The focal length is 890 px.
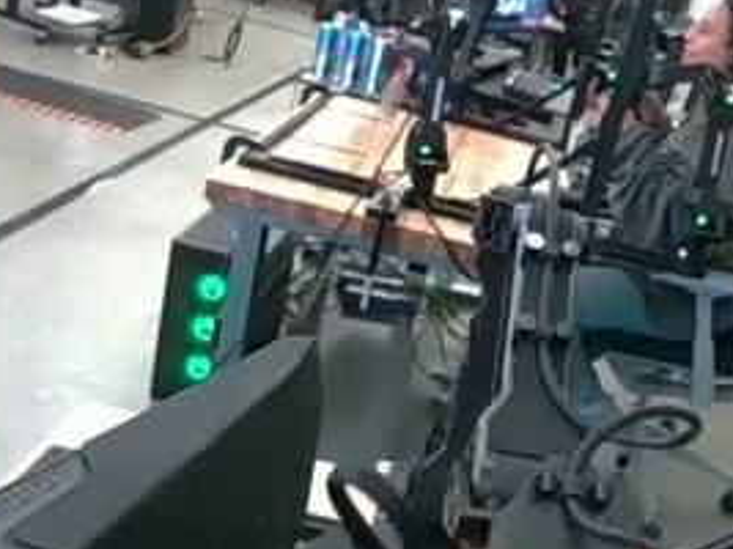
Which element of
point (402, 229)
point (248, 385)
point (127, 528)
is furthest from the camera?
point (402, 229)

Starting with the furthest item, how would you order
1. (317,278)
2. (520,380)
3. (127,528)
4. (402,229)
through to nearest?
(317,278), (402,229), (520,380), (127,528)

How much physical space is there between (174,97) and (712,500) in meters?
3.802

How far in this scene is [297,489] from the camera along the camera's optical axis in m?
0.101

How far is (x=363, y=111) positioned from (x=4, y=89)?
304.6 cm

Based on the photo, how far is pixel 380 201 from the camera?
6.318ft

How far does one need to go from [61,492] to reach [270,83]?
230.34 inches

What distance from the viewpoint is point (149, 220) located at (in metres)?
3.803

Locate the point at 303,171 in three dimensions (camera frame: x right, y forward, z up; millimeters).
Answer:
(-129, 2015, 228)

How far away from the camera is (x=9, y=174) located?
395.9cm

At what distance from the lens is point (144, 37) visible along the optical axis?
578.1 cm

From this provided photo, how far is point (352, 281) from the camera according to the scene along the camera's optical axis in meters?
2.979

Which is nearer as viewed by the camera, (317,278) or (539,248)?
(539,248)

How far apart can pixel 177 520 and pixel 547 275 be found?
0.514 metres

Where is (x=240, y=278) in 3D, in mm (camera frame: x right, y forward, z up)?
(-263, 2041, -7)

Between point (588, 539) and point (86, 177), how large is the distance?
3.950 meters

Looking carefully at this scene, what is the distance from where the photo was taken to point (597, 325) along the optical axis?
227.9 cm

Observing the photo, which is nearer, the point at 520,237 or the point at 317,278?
the point at 520,237

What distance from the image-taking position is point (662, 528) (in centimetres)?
240.4

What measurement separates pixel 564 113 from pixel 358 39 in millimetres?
1057

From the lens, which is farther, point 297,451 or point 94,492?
point 297,451

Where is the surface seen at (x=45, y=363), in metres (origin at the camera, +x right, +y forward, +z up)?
(-0.884, 2.752, -0.248)

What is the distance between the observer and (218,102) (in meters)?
5.340
